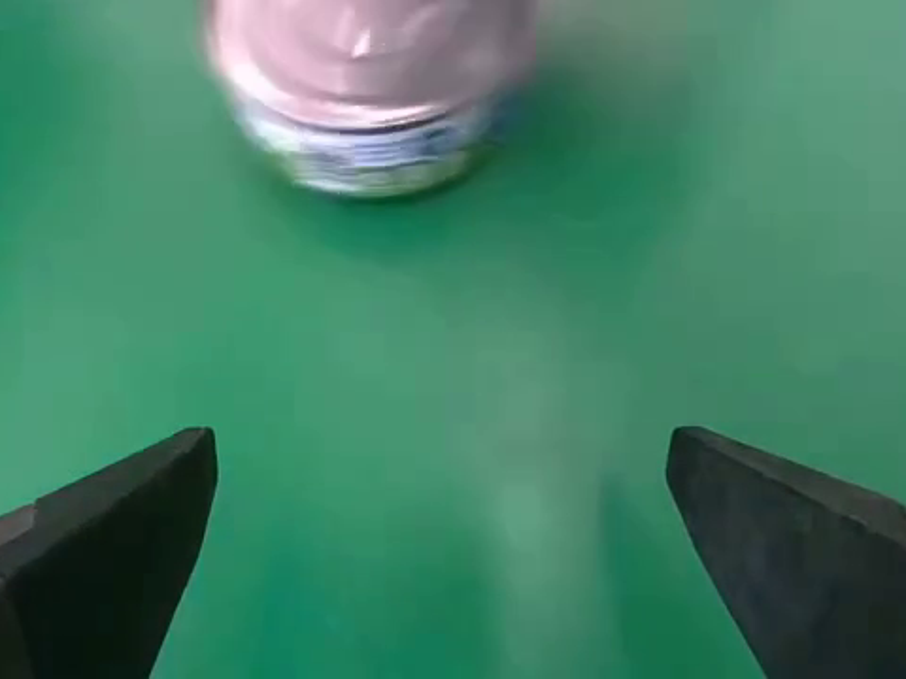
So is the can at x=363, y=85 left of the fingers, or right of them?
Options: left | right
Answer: left
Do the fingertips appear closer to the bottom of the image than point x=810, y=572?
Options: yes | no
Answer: no
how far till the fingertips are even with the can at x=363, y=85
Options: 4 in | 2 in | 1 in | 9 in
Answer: 2 in
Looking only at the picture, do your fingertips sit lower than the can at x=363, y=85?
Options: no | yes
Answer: yes
